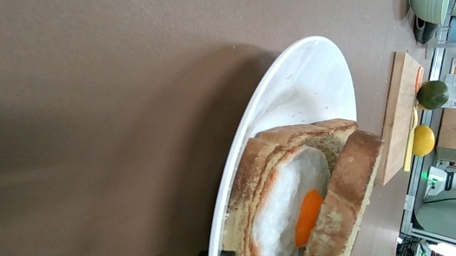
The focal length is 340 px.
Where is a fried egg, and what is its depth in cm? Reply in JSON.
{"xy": [292, 198], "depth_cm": 18.9}
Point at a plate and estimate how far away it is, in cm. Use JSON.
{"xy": [306, 88], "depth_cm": 22.1}
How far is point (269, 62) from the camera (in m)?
0.214
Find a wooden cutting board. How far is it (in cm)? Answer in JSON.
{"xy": [400, 104], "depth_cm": 61.1}
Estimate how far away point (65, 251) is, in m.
0.116
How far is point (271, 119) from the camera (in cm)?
21.2
